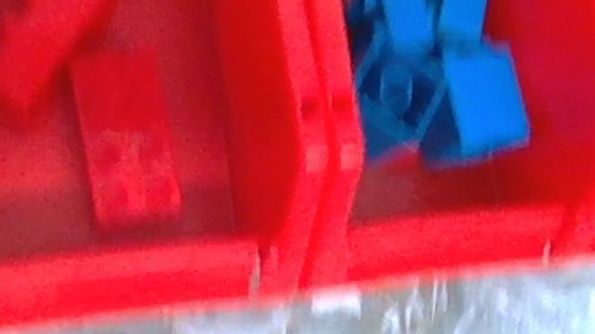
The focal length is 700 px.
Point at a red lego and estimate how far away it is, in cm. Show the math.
Location: (121, 107)
Edge pixels: (111, 49), (141, 223)
Span in pixels = √((141 − 111)² + (223 − 49)²) = 177 px
Real span ≈ 6.7 cm
Depth = focal length × real span / span in pixels = 700 × 6.7 / 177 = 26.5 cm
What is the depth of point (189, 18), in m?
0.29
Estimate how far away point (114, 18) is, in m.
0.28
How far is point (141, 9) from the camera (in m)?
0.29
